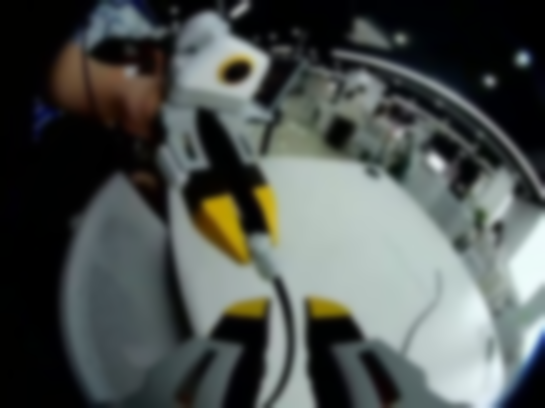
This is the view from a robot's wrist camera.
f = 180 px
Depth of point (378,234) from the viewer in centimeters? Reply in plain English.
Roughly 51.6cm.
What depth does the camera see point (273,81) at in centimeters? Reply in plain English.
About 52.5cm.
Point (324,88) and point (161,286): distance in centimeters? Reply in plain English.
Looks like 590.4cm.
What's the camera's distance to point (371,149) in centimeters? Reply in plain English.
Looks like 256.4cm.
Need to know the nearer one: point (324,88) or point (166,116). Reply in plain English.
The closer one is point (166,116).
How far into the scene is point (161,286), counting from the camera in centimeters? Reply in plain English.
I'd say 22.8cm.
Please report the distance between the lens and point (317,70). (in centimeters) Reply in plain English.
About 434.5cm.
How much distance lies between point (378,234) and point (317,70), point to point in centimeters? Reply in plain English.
Around 599.0cm.
